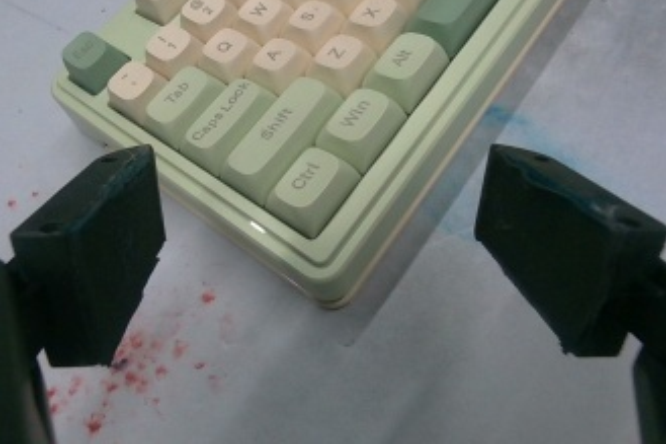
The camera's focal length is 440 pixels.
- How far should the jaws open to grab the Ctrl key at [316, 185] in mm? Reply in plain English.
- To fit around the Ctrl key at [316, 185], the fingers should spread 17 mm.
- Give me the range from the camera to the keyboard. Measure in mm. Reply in plain English.
- Looking through the camera, the keyboard is about 142 mm away.
- What's the camera depth reading for the Ctrl key at [316, 185] in mm? Reply in plain English.
- The estimated depth of the Ctrl key at [316, 185] from the camera is 117 mm.
